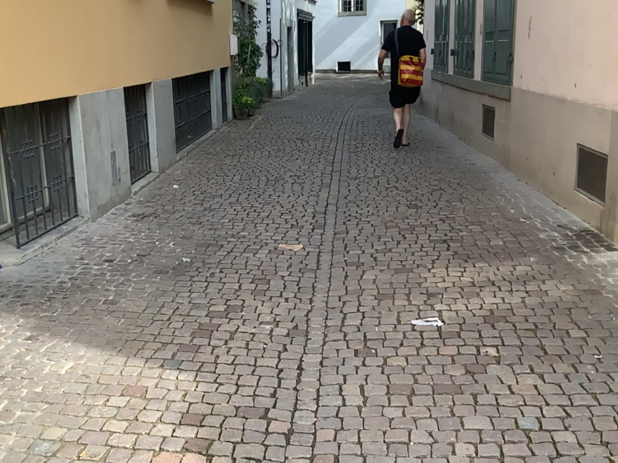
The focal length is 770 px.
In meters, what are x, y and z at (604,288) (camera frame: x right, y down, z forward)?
(1.70, 0.33, 4.55)

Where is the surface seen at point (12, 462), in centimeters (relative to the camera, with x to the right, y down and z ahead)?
(-106, 83, 269)

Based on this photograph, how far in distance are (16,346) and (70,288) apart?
0.92 meters

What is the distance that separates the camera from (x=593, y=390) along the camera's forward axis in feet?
10.8

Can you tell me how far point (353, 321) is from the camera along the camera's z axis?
13.7ft

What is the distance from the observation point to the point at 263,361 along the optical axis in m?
3.67

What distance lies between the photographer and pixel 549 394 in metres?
3.26

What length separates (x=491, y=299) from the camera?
14.6ft

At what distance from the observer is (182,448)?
285 centimetres

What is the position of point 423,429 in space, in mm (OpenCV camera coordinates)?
(441, 772, 3008)

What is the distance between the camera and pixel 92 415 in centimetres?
307

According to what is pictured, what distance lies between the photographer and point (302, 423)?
3082mm

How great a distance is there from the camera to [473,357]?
12.0 feet
